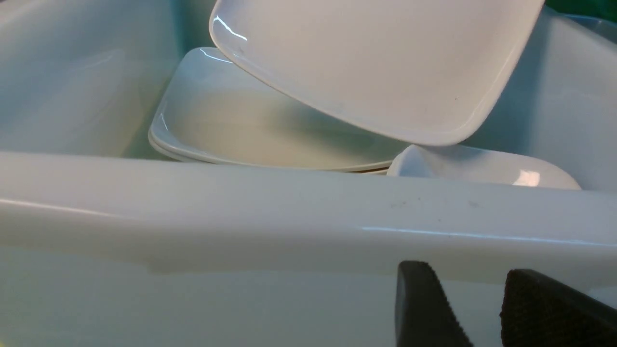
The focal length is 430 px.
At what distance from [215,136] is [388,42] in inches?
6.54

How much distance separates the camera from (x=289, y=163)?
0.37 m

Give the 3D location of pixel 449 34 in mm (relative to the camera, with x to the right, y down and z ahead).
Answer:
(97, -101, 307)

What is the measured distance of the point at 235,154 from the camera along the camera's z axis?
0.37 m

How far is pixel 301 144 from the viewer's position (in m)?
0.39

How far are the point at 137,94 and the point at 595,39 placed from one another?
37.4 cm

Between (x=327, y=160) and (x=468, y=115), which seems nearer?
(x=468, y=115)

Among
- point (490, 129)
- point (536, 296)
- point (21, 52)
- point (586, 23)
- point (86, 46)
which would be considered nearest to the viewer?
point (536, 296)

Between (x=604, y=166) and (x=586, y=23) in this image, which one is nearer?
(x=604, y=166)

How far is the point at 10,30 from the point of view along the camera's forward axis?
25.3 centimetres

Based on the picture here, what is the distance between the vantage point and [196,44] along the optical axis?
0.52 m

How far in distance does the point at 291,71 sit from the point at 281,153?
0.08m

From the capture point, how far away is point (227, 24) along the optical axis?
0.34m

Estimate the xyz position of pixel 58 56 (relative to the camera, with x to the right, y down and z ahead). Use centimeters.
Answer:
(-16.8, -8.2, 29.3)

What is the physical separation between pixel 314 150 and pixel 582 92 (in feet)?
0.67

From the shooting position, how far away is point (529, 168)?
0.30 metres

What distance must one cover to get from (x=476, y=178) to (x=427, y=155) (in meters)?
0.04

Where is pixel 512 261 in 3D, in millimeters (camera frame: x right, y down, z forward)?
(60, 24, 130)

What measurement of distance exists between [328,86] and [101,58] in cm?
18.1

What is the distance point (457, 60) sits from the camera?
0.30 metres

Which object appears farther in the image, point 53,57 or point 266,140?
point 266,140

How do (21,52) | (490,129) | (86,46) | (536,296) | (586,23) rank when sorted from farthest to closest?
(586,23)
(490,129)
(86,46)
(21,52)
(536,296)

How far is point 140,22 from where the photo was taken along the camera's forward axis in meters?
0.41
